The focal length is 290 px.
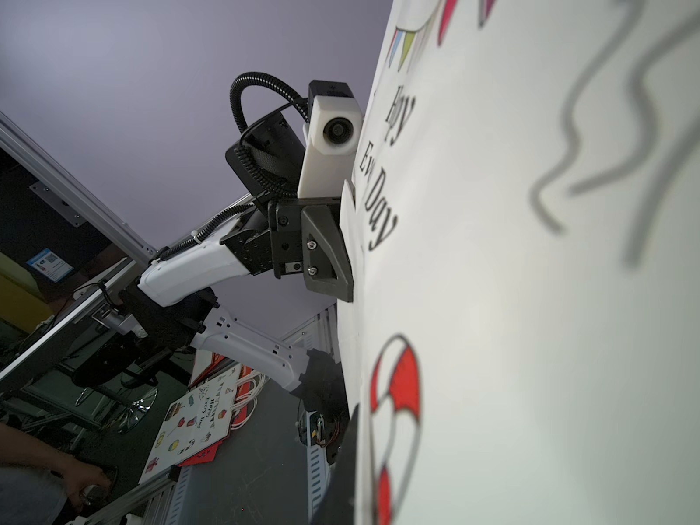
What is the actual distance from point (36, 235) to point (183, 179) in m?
0.37

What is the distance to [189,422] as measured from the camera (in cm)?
86.3

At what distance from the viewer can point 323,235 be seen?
0.19 m

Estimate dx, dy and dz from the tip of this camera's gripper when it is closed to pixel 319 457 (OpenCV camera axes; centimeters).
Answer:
(-6.4, 30.9, 49.7)

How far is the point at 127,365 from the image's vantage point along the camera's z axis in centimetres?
141.1

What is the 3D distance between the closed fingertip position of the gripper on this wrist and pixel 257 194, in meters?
0.23

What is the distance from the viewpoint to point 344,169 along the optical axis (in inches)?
7.94

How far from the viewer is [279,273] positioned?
234 millimetres

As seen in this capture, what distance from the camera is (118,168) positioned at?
2.147ft

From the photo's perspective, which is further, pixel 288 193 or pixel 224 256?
pixel 224 256

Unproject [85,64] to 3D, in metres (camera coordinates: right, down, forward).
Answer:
(-0.482, -0.338, 0.564)

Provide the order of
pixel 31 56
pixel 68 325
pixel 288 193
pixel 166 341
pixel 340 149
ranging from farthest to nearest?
pixel 68 325 → pixel 31 56 → pixel 166 341 → pixel 288 193 → pixel 340 149

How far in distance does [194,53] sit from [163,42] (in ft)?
0.17

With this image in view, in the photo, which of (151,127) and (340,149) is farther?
(151,127)

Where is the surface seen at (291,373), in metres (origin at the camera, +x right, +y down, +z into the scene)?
(-0.104, 0.187, 0.547)

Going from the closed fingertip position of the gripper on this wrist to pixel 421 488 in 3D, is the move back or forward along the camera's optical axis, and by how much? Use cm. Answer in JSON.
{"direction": "back", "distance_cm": 3.5}

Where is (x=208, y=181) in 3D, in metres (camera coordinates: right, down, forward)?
(-0.319, -0.174, 0.689)

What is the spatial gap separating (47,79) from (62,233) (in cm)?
33.5

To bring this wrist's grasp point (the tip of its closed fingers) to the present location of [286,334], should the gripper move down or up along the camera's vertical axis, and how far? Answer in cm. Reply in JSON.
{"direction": "down", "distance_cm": 16.0}

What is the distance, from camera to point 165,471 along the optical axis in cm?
77.3

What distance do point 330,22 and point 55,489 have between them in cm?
152.8

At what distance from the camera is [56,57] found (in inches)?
21.79

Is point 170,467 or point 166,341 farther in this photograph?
point 170,467

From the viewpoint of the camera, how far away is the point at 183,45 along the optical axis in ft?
1.86

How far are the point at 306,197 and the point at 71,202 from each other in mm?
697

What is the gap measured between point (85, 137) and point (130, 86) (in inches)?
5.45

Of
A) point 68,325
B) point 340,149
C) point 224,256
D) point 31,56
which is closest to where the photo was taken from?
point 340,149
